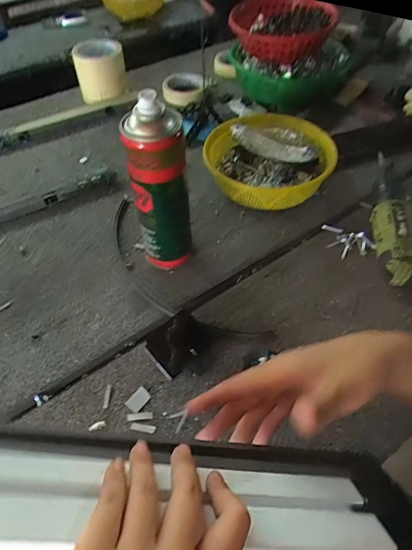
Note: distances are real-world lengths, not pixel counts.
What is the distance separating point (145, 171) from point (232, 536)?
331 mm

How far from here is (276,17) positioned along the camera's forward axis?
83.6 cm

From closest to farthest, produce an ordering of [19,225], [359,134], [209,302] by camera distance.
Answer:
1. [209,302]
2. [19,225]
3. [359,134]

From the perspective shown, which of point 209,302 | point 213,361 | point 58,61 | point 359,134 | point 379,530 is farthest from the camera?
point 58,61

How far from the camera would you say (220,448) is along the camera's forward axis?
0.290 metres

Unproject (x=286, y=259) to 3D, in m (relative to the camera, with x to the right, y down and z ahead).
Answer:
(0.109, -0.021, 0.536)

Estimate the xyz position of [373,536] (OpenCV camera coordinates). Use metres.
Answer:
(0.106, 0.166, 0.251)

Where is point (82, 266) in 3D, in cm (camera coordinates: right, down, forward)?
(-16.8, -1.2, 53.9)

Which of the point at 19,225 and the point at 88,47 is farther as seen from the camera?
the point at 88,47

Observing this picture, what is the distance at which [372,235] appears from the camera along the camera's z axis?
0.544 m

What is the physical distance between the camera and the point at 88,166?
676 millimetres

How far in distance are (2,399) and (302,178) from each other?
503 mm

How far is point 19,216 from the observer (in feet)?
1.976

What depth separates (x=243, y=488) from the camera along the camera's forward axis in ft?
0.851

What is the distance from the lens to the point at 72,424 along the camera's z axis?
41.2 centimetres

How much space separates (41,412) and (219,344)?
205mm

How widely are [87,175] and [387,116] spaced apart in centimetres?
59.2

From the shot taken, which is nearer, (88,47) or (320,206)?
(320,206)

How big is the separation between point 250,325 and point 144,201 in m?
0.193

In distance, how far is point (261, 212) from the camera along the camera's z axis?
0.588m

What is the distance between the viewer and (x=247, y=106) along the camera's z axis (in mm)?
807

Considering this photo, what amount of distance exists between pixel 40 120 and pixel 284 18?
544mm

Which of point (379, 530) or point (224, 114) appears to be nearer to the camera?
point (379, 530)
